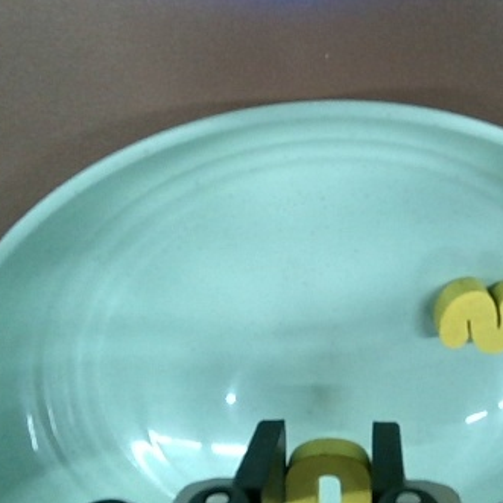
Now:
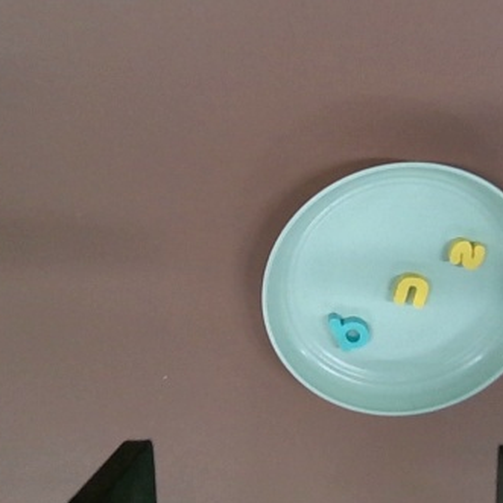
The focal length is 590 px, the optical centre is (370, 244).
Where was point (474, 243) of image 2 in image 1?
[496, 289]
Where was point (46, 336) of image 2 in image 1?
out of view
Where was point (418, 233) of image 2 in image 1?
[345, 288]
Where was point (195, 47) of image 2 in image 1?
out of view
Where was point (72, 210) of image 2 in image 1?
out of view
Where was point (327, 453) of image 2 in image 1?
out of view
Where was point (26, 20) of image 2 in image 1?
out of view
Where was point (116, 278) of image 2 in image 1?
out of view
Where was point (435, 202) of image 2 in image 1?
[373, 207]
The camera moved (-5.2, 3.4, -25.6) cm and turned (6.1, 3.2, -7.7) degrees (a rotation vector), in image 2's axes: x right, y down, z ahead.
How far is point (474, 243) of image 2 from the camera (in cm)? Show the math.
In image 1: (496, 289)
Lens distortion: small
With the camera's turn undone = (496, 289) rotated by (-6.1, -3.2, 7.7) degrees = (452, 366)
Disparity in y = 366 - 243 = 123 px
Pixels from centre = 366 - 244 = 122 px
Depth = (focal length * move down - pixels from centre * move ahead) / disparity = (590 * 3.4 - 122 * (-25.6)) / 123 = (2006 - (-3123.2)) / 123 = 5129.2 / 123 = 41.7 cm
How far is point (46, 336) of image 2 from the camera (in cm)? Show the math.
In image 1: out of view, so can't triangulate
Estimated depth ≈ 42.3 cm
